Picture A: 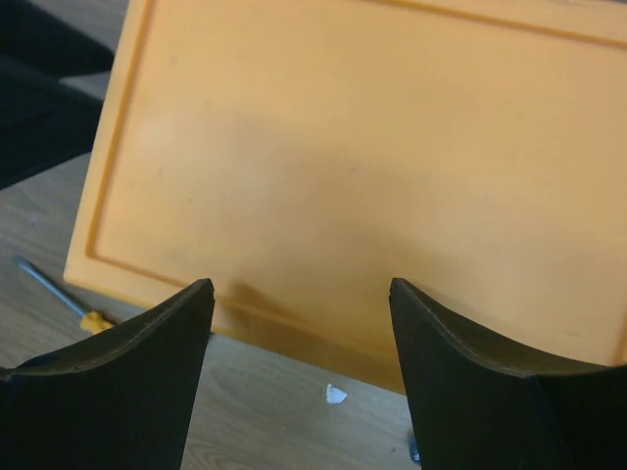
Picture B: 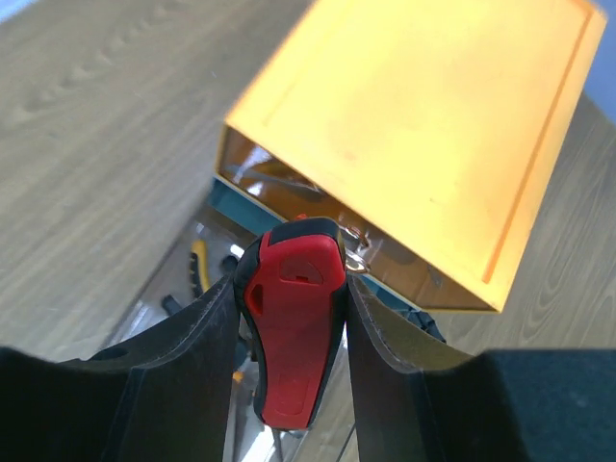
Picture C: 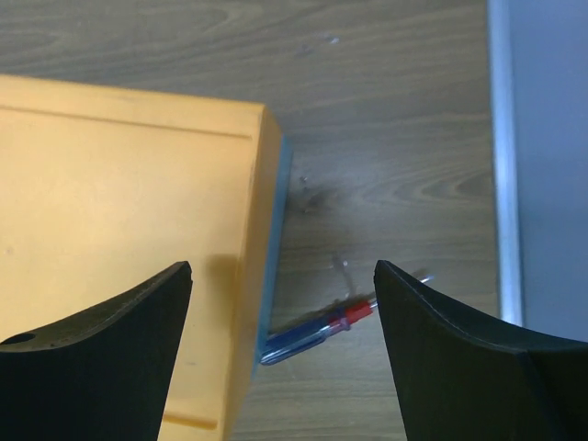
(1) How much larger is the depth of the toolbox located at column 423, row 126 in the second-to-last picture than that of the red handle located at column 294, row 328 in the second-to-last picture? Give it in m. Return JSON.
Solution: {"result_m": 0.055}
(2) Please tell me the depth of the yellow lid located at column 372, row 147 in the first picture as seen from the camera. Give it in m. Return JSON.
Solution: {"result_m": 0.155}
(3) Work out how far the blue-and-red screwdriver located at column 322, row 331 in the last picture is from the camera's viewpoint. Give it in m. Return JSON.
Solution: {"result_m": 0.300}
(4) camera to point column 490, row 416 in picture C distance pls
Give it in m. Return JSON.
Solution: {"result_m": 0.064}
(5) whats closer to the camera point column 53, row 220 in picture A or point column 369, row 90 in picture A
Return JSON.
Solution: {"result": "point column 369, row 90 in picture A"}
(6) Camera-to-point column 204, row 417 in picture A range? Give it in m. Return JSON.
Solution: {"result_m": 0.318}
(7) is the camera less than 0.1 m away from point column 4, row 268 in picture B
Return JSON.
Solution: {"result": false}
